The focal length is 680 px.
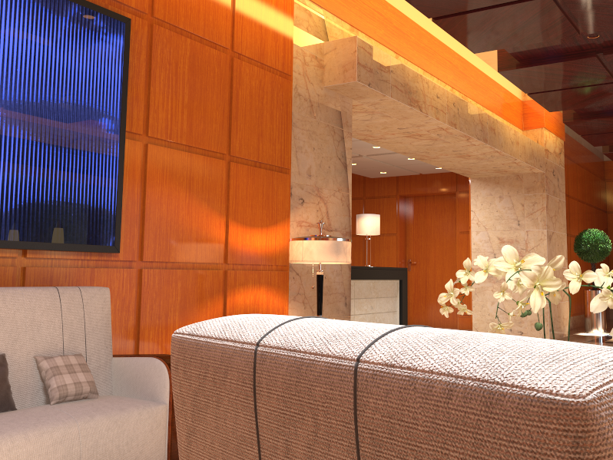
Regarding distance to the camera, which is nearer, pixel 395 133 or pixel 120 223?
pixel 120 223

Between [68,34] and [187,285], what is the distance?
1.77 metres

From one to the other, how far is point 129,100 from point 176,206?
2.51 ft

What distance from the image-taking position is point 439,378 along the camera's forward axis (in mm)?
467

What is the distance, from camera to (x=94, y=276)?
4042 millimetres

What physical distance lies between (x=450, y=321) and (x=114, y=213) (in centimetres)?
1051

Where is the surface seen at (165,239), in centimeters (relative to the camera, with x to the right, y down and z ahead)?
(-92, 6, 450)

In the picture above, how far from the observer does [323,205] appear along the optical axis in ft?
20.2

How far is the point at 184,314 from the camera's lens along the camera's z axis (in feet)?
15.2

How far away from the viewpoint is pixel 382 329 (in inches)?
22.6

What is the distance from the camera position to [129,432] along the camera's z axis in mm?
3275

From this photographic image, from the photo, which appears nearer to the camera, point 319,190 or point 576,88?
point 319,190

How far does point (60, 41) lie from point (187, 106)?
3.46 feet

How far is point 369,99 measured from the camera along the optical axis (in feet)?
21.7

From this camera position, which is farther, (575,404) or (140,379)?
(140,379)

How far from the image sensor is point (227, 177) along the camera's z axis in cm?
505

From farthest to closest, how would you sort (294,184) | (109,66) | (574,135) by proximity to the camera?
(574,135)
(294,184)
(109,66)

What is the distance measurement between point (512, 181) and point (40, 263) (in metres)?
9.09

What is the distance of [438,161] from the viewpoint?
10.1m

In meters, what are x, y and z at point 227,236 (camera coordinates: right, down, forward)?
(-0.57, 0.05, 5.02)

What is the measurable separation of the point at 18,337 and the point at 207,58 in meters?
2.41

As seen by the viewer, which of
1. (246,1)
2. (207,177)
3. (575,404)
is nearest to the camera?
(575,404)

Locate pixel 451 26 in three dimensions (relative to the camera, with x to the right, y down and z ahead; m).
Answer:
(1.32, -1.86, 6.07)
